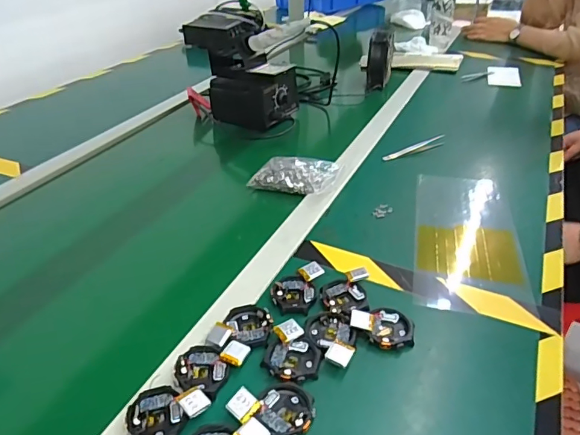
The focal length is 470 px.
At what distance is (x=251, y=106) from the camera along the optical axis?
901mm

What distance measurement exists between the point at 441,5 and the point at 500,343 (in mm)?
1146

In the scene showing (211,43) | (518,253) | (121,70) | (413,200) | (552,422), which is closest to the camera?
(552,422)

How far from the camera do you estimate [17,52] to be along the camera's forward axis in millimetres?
2164

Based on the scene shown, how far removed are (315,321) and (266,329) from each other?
0.169 ft

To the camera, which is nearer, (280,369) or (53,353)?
(280,369)

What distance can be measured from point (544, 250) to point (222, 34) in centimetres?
121.1

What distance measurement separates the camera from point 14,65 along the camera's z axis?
2.156 meters

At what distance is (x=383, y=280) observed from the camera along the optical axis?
0.539 metres

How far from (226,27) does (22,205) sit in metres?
0.931

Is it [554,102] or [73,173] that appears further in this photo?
[554,102]

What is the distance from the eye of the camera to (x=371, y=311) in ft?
1.615

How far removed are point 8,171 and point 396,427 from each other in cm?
73.2

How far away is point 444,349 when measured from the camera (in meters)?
0.459

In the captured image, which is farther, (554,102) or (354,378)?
(554,102)

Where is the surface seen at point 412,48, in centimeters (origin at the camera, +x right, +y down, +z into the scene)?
(36.7, -50.5, 140.2)

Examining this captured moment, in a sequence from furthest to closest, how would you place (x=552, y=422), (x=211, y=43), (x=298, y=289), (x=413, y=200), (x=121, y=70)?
(x=211, y=43), (x=121, y=70), (x=413, y=200), (x=298, y=289), (x=552, y=422)

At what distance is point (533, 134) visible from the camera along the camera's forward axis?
2.983ft

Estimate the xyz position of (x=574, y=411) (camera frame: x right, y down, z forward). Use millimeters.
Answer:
(447, 305, 737)

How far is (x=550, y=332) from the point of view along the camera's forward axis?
0.472 metres

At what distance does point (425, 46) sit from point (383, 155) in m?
0.741

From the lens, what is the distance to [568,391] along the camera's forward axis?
2.507ft

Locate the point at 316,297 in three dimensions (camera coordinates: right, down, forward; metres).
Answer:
(0.028, 0.087, 0.508)
